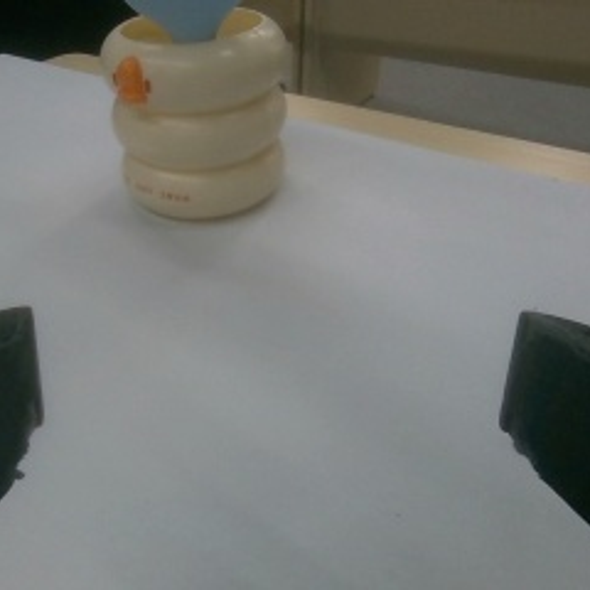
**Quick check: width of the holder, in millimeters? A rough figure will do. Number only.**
97

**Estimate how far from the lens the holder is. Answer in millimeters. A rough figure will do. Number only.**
280

